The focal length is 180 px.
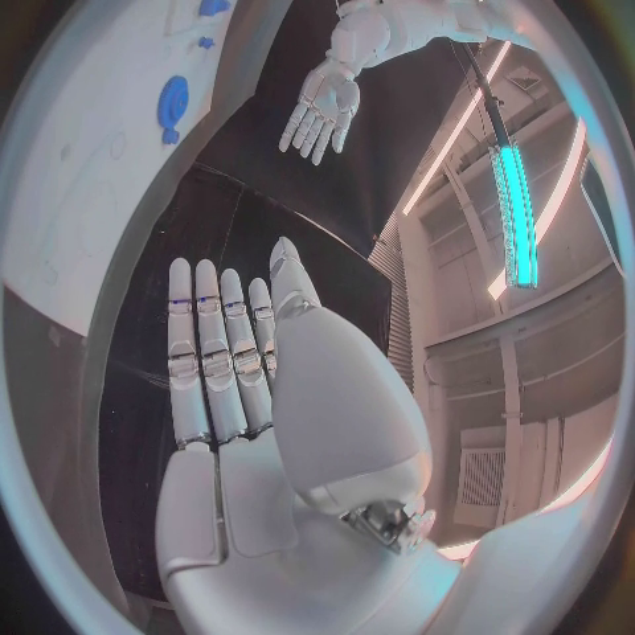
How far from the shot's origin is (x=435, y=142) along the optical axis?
184.6 cm

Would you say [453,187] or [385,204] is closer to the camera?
[385,204]

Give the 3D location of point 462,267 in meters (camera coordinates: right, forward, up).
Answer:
(2.021, 1.857, 0.528)

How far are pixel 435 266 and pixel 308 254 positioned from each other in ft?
7.357

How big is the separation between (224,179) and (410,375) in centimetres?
163.0

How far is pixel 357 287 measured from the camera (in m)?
1.020

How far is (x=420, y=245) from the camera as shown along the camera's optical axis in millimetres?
2060

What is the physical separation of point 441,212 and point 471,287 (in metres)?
1.045

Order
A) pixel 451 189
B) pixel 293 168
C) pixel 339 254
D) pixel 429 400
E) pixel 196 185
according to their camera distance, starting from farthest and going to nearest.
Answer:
pixel 451 189
pixel 429 400
pixel 339 254
pixel 293 168
pixel 196 185

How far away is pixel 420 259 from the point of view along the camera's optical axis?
193.1 cm

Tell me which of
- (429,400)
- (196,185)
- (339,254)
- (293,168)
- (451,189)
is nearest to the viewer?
(196,185)

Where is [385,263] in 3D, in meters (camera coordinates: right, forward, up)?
(0.619, 1.395, 0.355)

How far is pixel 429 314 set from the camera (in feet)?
5.682

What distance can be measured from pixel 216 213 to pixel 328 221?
0.663 meters

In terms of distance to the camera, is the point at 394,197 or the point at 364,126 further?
the point at 394,197

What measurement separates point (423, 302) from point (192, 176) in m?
2.119

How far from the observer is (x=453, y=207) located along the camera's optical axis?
6.359 feet

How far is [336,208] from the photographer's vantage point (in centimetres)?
103.1

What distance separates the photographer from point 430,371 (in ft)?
4.629

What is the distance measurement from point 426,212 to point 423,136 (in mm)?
1959

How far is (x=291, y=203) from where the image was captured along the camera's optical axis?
920mm

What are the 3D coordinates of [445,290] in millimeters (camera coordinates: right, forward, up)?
(1838, 2047, 294)

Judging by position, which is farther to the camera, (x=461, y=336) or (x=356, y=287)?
(x=461, y=336)
